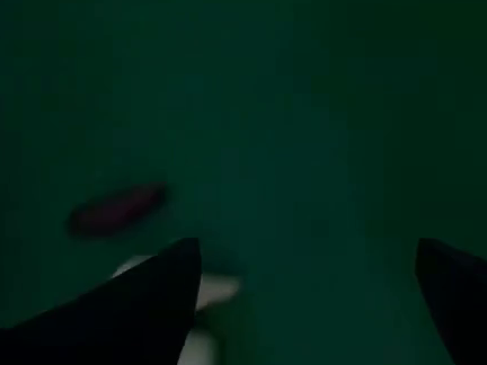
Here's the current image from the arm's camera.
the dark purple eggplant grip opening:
0.023 m
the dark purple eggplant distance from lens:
0.215 m
